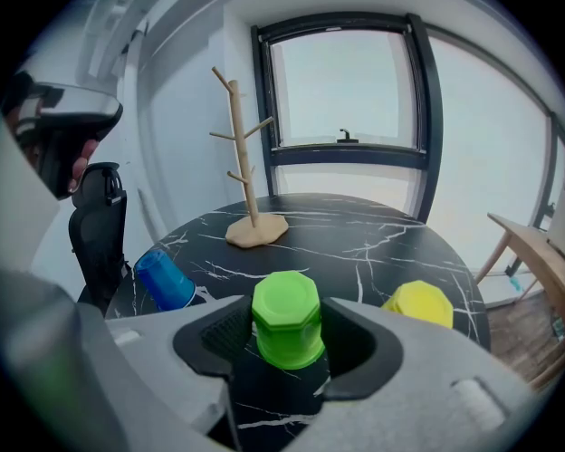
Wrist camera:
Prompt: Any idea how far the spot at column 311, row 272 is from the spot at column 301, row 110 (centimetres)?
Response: about 88.3 cm

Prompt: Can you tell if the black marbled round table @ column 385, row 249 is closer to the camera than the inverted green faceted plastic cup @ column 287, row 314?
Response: no

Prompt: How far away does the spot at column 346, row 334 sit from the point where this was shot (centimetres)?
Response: about 6.4 cm

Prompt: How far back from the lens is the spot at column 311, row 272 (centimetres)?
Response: about 20.1 cm

